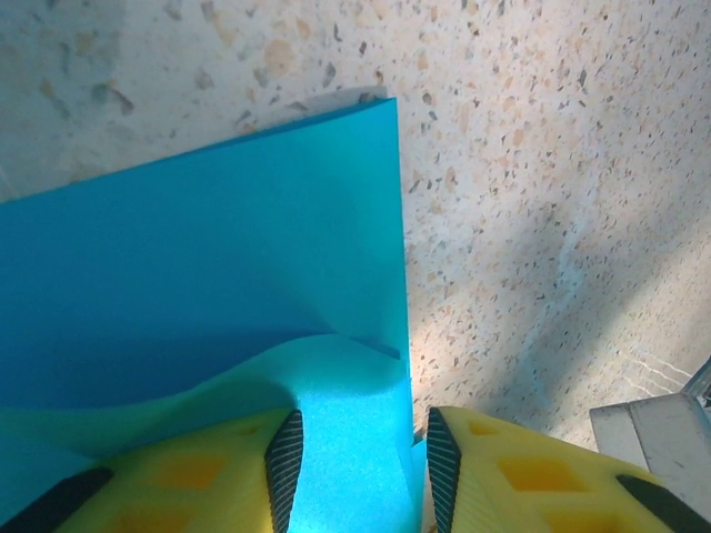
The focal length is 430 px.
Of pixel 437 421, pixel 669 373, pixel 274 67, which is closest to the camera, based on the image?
pixel 274 67

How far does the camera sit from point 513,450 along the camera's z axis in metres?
0.068

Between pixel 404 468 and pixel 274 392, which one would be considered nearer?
pixel 274 392

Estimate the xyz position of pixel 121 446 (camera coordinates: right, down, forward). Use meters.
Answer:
(-0.037, 0.029, 0.068)

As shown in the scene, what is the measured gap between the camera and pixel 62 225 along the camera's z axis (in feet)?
0.174

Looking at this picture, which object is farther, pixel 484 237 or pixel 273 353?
pixel 484 237

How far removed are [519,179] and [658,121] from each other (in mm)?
81

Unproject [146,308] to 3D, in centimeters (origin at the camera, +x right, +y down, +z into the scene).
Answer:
(-3.0, 0.6, 6.2)

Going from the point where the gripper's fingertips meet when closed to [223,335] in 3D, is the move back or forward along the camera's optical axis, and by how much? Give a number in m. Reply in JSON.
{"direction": "back", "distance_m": 0.022}

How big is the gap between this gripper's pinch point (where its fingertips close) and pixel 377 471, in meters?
0.030

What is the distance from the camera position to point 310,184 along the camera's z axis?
0.071 m

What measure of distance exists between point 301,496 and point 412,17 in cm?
10.2

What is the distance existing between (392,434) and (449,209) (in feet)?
0.196

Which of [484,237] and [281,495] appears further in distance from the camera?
[484,237]

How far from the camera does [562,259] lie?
0.145 meters

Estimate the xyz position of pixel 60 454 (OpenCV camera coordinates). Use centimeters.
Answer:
(-4.3, 2.8, 6.3)

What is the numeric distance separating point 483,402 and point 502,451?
0.279 ft

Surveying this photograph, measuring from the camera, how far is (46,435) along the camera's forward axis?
6.0 centimetres

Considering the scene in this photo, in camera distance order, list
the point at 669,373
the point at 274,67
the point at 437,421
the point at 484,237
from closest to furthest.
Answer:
the point at 274,67 → the point at 437,421 → the point at 484,237 → the point at 669,373

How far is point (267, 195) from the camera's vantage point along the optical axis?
0.221 feet

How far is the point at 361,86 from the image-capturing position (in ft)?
0.238

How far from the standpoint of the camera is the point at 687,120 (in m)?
0.167

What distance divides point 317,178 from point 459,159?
0.124ft

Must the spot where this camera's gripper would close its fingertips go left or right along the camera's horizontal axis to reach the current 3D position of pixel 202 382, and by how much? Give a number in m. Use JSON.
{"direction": "left", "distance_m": 0.027}

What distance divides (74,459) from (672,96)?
19.8 centimetres

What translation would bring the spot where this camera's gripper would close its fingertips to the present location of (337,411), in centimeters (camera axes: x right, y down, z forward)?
(-0.5, -0.2, 0.2)

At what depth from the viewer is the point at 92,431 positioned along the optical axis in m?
0.064
